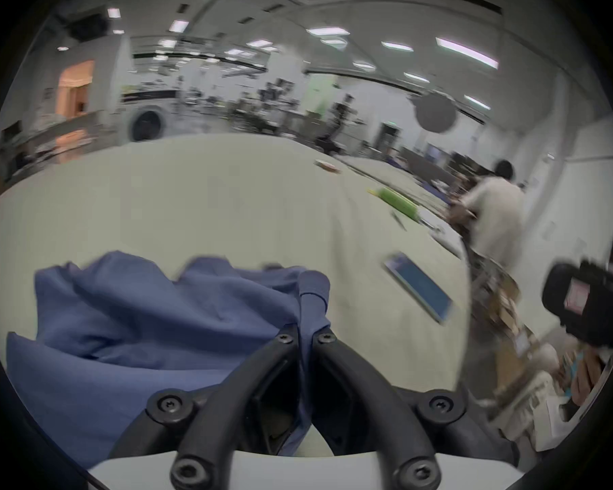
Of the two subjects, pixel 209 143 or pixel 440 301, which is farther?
pixel 209 143

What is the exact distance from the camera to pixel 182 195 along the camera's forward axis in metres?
0.286

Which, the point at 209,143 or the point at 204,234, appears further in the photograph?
the point at 209,143

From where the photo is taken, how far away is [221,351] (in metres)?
0.117

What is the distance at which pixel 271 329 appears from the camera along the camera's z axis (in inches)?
5.08

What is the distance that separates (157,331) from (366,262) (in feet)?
0.925

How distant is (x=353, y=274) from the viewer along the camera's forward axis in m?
0.263

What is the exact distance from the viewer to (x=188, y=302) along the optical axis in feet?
0.431

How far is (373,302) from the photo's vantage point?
0.234 meters

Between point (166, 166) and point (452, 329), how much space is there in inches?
26.17

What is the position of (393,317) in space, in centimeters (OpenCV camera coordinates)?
(11.3, 9.5, 22.4)

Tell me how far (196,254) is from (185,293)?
3.14 inches

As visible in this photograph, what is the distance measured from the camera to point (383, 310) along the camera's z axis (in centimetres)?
22.9

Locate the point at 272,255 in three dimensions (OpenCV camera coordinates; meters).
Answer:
(-0.045, 0.013, 0.246)

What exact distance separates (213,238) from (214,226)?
0.083 feet

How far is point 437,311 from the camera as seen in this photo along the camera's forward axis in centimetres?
24.8

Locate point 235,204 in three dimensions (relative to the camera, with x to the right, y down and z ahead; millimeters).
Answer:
(-122, -69, 310)

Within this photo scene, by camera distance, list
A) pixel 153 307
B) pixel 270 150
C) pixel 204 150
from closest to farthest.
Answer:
1. pixel 153 307
2. pixel 204 150
3. pixel 270 150

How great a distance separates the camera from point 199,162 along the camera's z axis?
411 millimetres

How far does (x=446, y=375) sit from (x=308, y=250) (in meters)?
0.265

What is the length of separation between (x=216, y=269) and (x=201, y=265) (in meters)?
0.018

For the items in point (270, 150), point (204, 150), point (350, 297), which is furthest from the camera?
point (270, 150)

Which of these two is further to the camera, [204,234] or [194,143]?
[194,143]
